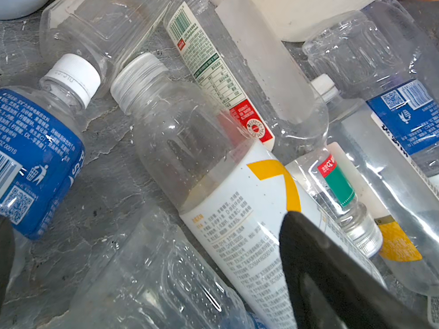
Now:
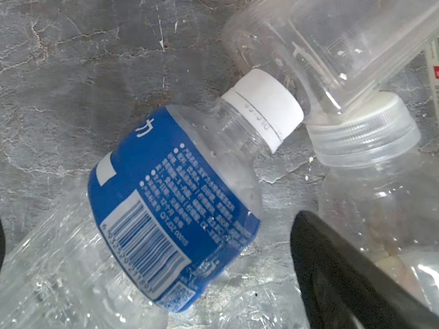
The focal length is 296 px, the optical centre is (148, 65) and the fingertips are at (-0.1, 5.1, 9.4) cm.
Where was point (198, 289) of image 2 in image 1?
[35, 197]
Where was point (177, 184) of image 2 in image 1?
[2, 115]
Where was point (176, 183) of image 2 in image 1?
[1, 114]
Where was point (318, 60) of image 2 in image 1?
[93, 32]
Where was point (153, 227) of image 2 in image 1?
out of view
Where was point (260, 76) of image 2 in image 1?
[64, 56]
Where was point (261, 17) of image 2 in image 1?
[56, 16]
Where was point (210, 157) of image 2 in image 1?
[27, 95]
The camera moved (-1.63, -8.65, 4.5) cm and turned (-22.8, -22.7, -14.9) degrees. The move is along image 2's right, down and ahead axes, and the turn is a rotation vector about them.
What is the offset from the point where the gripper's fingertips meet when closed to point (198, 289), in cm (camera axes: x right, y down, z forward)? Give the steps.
Match in image 1: (35, 197)
Lens distortion: small
Corrected for the turn = (35, 197) rotated by (22.8, 22.7, 14.9) degrees = (150, 53)
Shift in y = 53 - 289 = -236 px
Pixels from centre = 53 - 65 = -12 px
Depth = (focal length * move down - pixels from centre * move ahead) / shift = (296 * (-8.65) - (-12) * 4.5) / (-236) = (-2560.4 - (-54)) / (-236) = -2506.4 / (-236) = 10.6 cm
Right of the camera ~ 1.8 cm
Down from the camera ~ 7.5 cm
Offset = (right, down, depth) - fingertips = (1.8, 7.5, 10.6) - (-0.1, 5.1, 9.4) = (1.9, 2.4, 1.2) cm
Between the fingers? no
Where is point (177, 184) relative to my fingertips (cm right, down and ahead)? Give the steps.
Match in image 1: (2, 115)
Lens distortion: small
Corrected for the turn = (2, 115) rotated by (22.8, 22.7, 14.9) degrees = (135, -26)
Shift in y = -26 - 184 = -210 px
Pixels from centre = -26 - 65 = -91 px
Depth = (focal length * move down - pixels from centre * move ahead) / shift = (296 * (-8.65) - (-91) * 4.5) / (-210) = (-2560.4 - (-409.5)) / (-210) = -2150.9 / (-210) = 10.2 cm
Right of the camera ~ 1.0 cm
Down from the camera ~ 3.8 cm
Offset = (right, down, depth) - fingertips = (1.0, 3.8, 10.2) - (-0.1, 5.1, 9.4) = (1.1, -1.3, 0.8) cm
Between the fingers? maybe
